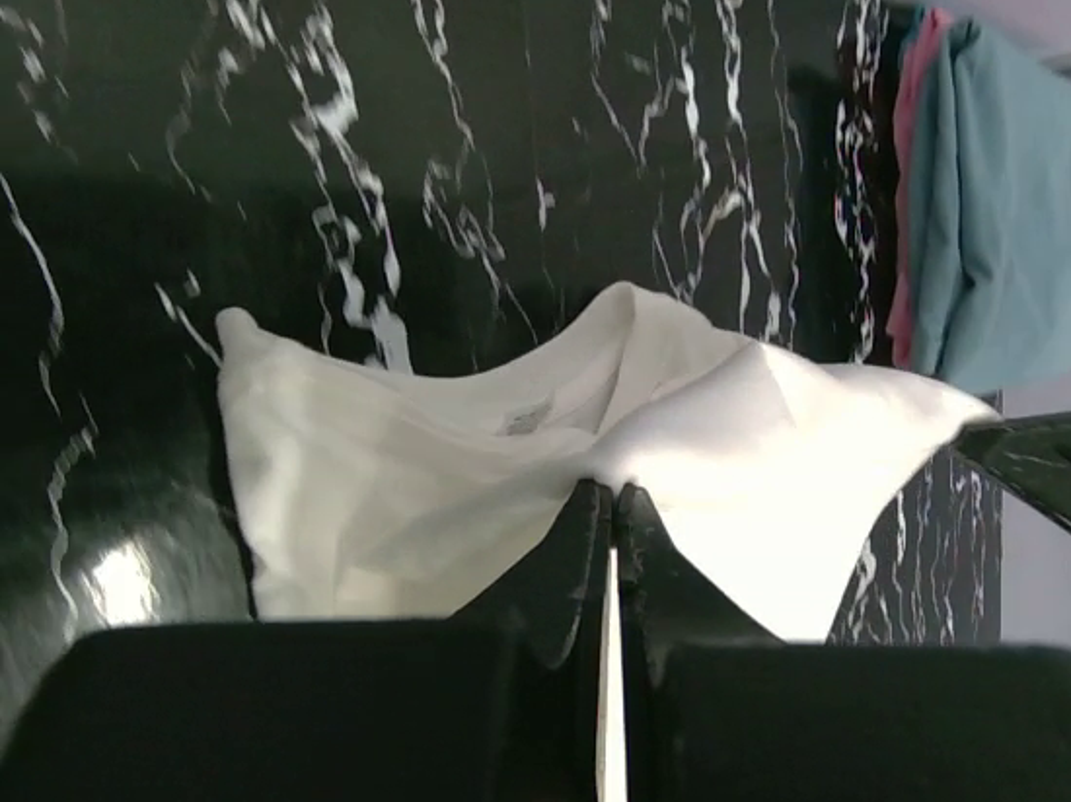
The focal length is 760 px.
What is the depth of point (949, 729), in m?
0.032
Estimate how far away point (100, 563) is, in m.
0.189
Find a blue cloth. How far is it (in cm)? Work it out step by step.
Position in the image: (1009, 139)
Edges: (1009, 43), (1009, 384)
Span in the image = 384 - 43 = 341 px
True span ≈ 21.0 cm
Distance = focal length * true span / span in the image = 760 * 21.0 / 341 = 46.8 cm
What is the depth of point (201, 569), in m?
0.207
